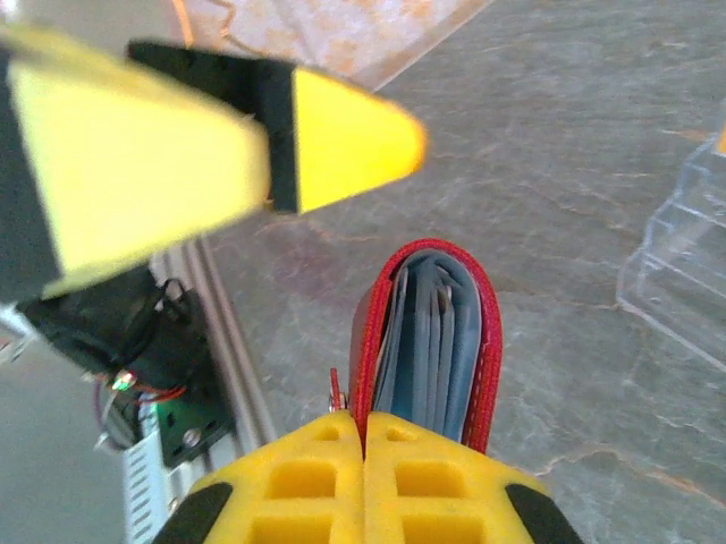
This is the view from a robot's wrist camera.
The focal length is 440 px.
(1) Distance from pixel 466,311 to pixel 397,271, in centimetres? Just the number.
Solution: 2.0
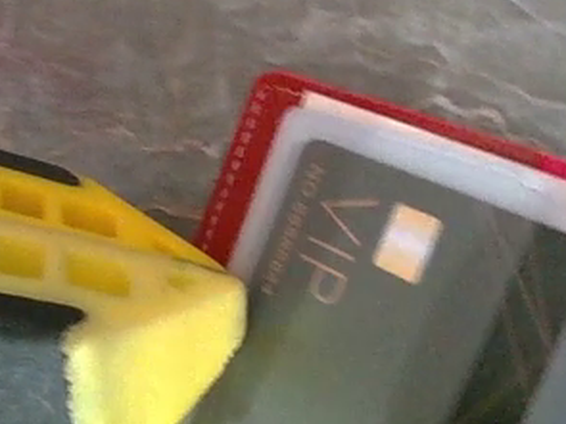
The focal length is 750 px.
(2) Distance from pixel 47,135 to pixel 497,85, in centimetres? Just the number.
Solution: 11.2
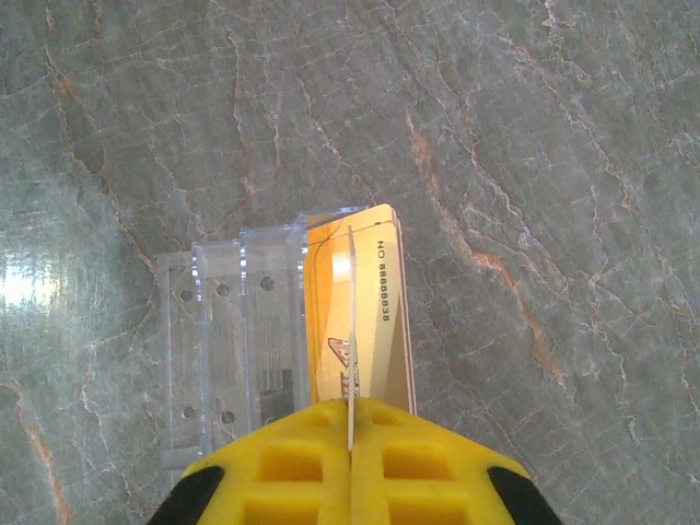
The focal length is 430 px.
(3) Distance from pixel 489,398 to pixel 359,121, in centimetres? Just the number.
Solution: 17.6
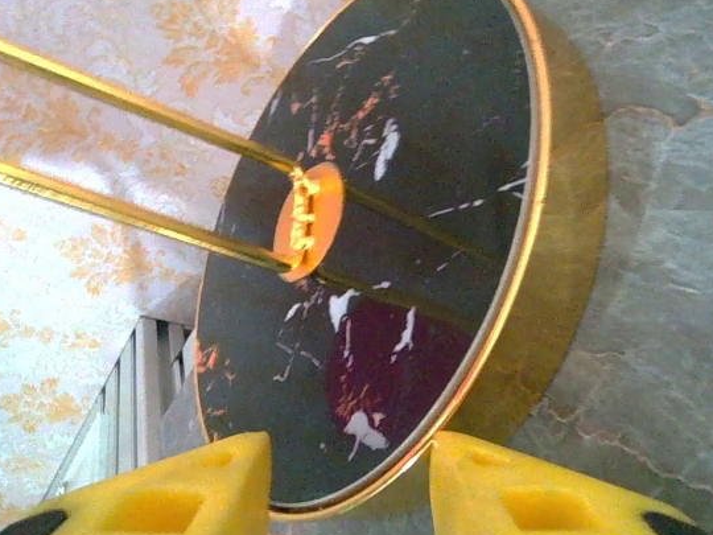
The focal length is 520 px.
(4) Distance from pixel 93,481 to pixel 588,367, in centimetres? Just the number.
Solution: 33.4
